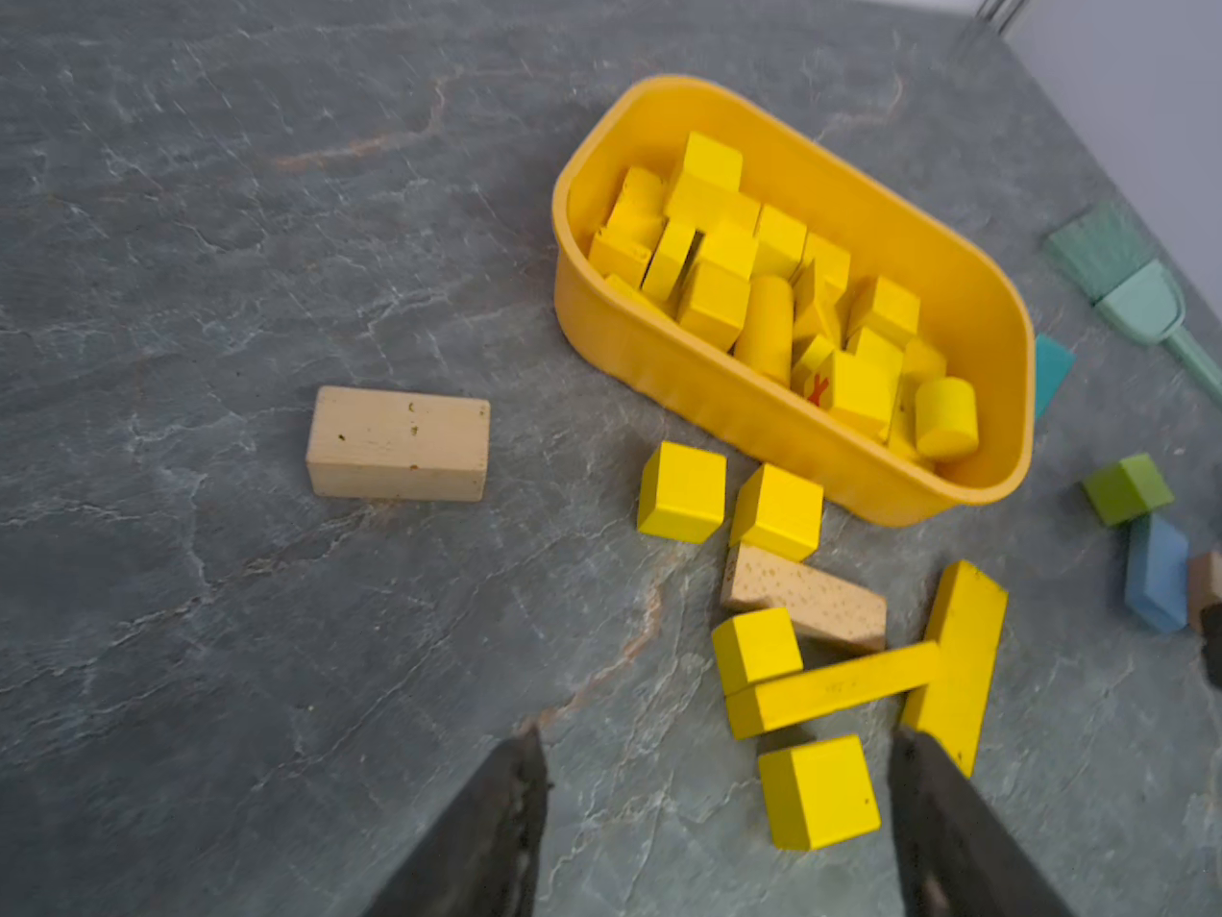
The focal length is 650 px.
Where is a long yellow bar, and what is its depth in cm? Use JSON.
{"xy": [786, 701], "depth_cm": 24.3}
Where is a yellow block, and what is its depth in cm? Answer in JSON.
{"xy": [818, 781], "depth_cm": 23.3}
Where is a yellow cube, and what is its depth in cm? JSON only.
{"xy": [684, 477], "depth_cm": 27.3}
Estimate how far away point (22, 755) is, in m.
0.186
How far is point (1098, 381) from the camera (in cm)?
46.7
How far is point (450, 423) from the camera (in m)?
0.246
